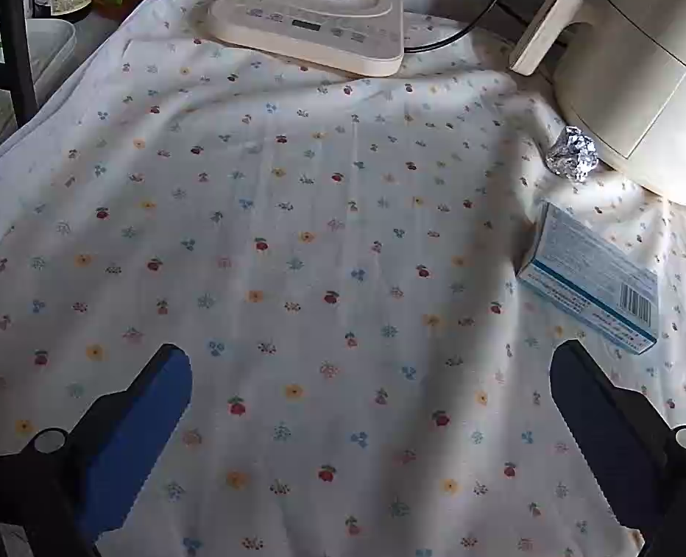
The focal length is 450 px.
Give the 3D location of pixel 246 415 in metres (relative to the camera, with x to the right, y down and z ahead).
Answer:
(-0.040, 0.058, 0.180)

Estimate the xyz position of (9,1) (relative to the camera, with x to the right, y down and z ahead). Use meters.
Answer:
(-0.149, -0.113, 0.129)

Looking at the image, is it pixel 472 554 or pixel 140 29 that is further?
pixel 140 29

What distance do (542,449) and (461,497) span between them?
0.06 metres

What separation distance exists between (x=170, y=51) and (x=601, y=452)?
0.35 meters

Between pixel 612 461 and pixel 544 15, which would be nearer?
pixel 612 461

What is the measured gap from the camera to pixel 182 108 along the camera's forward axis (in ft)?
0.90

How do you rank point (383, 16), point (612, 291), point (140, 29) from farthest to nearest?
point (383, 16), point (140, 29), point (612, 291)

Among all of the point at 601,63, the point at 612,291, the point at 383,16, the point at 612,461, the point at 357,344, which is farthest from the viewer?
the point at 383,16

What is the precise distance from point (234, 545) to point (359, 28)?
382mm

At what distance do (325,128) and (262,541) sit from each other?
0.827 feet

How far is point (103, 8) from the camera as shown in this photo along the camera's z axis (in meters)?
0.32

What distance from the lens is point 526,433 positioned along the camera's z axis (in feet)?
0.67

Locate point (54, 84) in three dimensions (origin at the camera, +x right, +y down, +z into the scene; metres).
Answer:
(-0.208, -0.129, 0.252)

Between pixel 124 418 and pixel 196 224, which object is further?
pixel 196 224

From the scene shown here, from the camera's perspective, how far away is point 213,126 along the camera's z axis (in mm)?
271

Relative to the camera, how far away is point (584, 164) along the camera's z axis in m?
0.32

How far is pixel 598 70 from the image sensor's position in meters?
0.34

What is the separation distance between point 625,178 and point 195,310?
390 mm

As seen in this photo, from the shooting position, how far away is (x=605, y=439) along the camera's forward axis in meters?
0.08

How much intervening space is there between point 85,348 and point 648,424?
0.652ft

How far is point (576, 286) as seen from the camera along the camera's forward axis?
0.24 meters

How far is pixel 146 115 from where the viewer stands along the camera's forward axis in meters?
0.26
